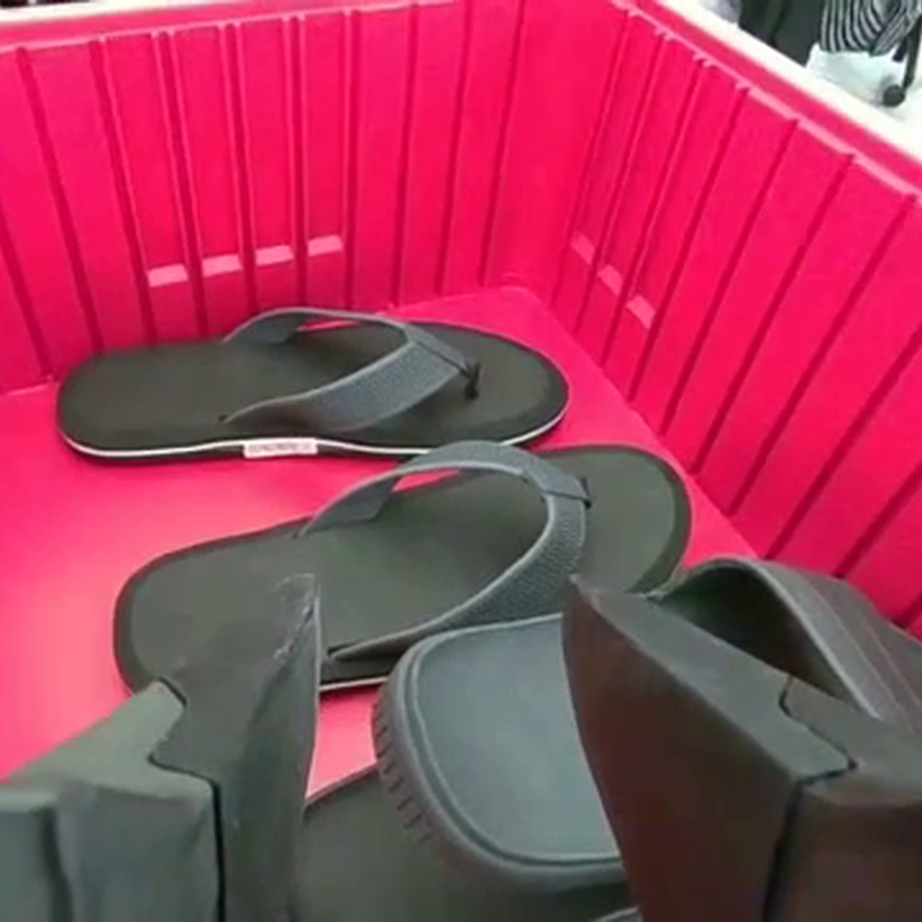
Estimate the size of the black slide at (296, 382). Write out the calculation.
Real size: about 29.1 cm
Edge pixels: (59, 387), (561, 377)
Size in pixels = sqrt((561 - 59)^2 + (387 - 377)^2) = 502 px
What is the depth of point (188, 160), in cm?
43.7
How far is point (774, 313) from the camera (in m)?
0.379
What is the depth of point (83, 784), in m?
0.037
